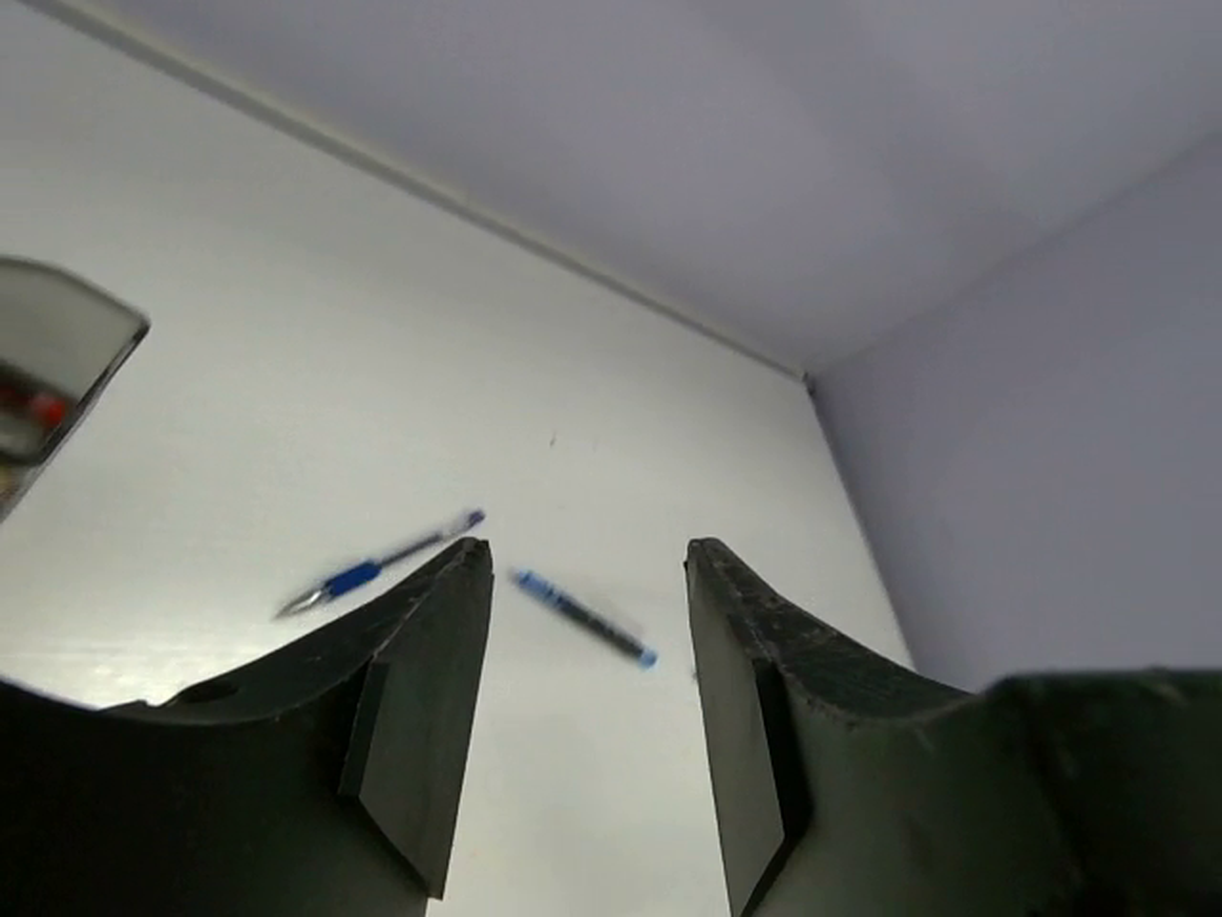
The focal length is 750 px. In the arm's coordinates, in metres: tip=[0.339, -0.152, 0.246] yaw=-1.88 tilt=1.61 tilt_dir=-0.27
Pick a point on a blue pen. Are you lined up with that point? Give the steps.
Blue pen: at (531, 583)
Where the gripper would land if lowered straight down: (182, 819)
Offset right in the image: about 0.141 m
Offset up in the image: about 0.162 m
Image right, in the arm's axes = (cos(yaw), sin(yaw)) = (cos(-1.88), sin(-1.88)) = (-0.304, -0.953)
Image up, in the arm's axes = (-sin(yaw), cos(yaw)) = (0.953, -0.304)
Move = offset right * image right + offset up * image up = 0.141 * (-0.304, -0.953) + 0.162 * (0.953, -0.304) = (0.112, -0.184) m
New position = tip + move = (0.339, -0.152) + (0.112, -0.184) = (0.451, -0.336) m
Distance to move = sqrt(0.112^2 + (-0.184)^2) = 0.215 m
Lined up (within 0.02 m)? 0.215 >= 0.02, so no
